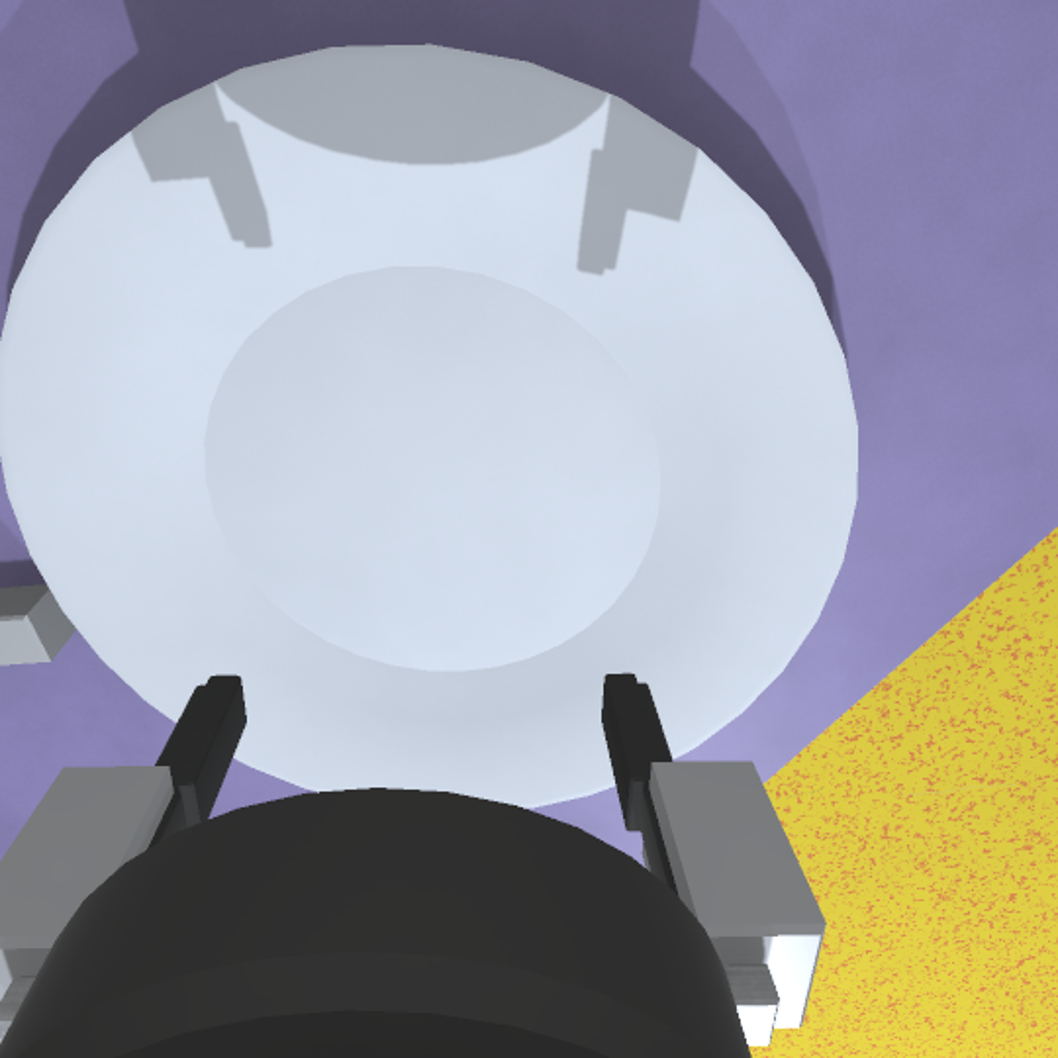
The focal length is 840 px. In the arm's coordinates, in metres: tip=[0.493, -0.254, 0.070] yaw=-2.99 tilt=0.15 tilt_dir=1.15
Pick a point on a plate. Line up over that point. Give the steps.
Plate: at (426, 422)
Going straight down, the gripper lands at: (471, 455)
Gap right in the image ≈ -0.015 m
Gap up in the image ≈ 0.010 m
Image right, in the arm's axes = (cos(yaw), sin(yaw)) = (cos(-2.99), sin(-2.99)) = (-0.989, -0.151)
Image up, in the arm's axes = (-sin(yaw), cos(yaw)) = (0.151, -0.989)
Move = gap right × image right + gap up × image up = -0.015 × (-0.989, -0.151) + 0.010 × (0.151, -0.989) = (0.016, -0.008) m
Goal = tip + move = (0.493, -0.254) + (0.016, -0.008) = (0.509, -0.262) m
Distance to move = √(0.016² + (-0.008)²) = 0.018 m
Lined up already (within 0.02 m)? 0.018 < 0.02, so yes
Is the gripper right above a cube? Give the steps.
Cube: at (22, 625)
Going straight down, the gripper lands at: (471, 455)
Gap right in the image ≈ -0.156 m
Gap up in the image ≈ -0.066 m
Image right, in the arm's axes = (cos(yaw), sin(yaw)) = (cos(-2.99), sin(-2.99)) = (-0.989, -0.151)
Image up, in the arm's axes = (-sin(yaw), cos(yaw)) = (0.151, -0.989)
Move = gap right × image right + gap up × image up = -0.156 × (-0.989, -0.151) + (-0.066) × (0.151, -0.989) = (0.144, 0.089) m
Goal = tip + move = (0.493, -0.254) + (0.144, 0.089) = (0.637, -0.165) m
Distance to move = √(0.144² + 0.089²) = 0.169 m
Lined up (within 0.02 m)? 0.169 ≥ 0.02, so no
